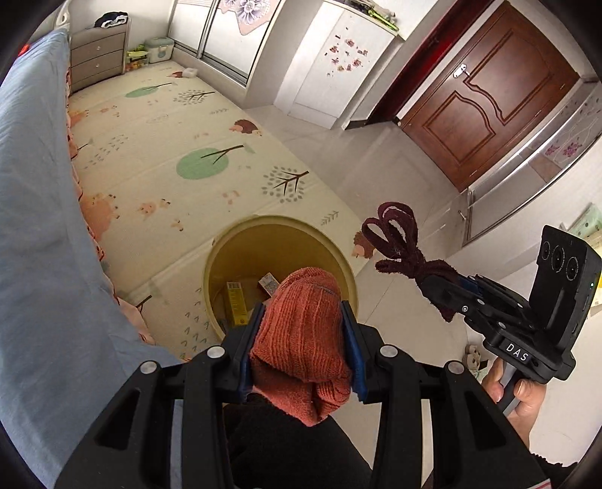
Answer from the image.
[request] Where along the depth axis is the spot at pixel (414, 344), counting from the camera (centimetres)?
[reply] I'd estimate 78.3 cm.
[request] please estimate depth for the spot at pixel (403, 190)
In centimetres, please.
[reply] It's 128.3 cm away.
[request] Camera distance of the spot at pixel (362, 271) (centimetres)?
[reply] Depth: 83.6 cm.
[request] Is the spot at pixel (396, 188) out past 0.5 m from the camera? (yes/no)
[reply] yes
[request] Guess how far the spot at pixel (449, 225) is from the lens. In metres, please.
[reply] Close to 1.381 m.
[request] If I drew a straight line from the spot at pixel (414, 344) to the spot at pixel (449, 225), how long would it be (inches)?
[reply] Roughly 39.4 in.
